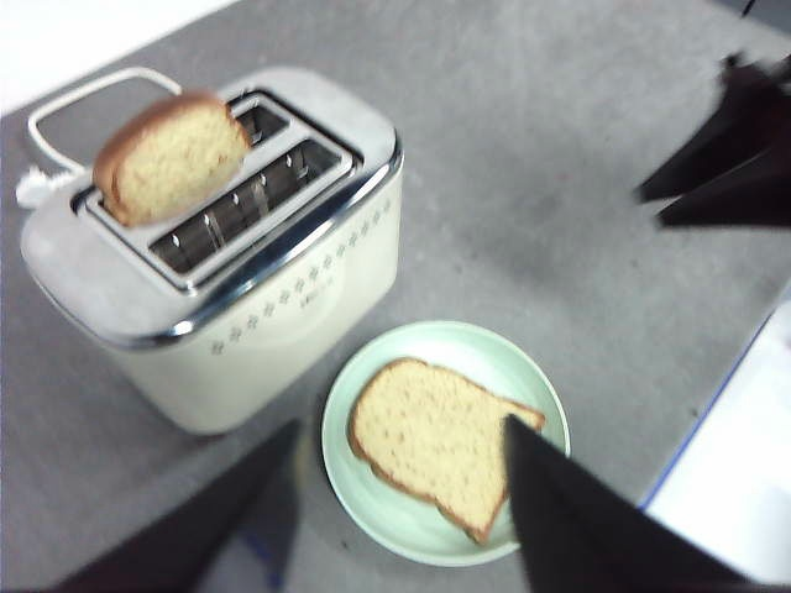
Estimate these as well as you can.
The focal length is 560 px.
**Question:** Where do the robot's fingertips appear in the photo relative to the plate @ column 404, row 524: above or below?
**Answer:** above

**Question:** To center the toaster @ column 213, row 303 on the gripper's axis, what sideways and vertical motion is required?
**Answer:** left 115 millimetres / down 49 millimetres

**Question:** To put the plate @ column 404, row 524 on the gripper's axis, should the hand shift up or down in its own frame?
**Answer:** down

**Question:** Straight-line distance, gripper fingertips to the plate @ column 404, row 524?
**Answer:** 348 millimetres

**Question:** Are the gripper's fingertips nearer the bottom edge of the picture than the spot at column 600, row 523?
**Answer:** no

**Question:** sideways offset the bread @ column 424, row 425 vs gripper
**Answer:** right 15 millimetres

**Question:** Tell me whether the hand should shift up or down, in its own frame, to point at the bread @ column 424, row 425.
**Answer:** down

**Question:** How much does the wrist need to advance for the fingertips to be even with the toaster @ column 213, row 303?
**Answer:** 206 millimetres

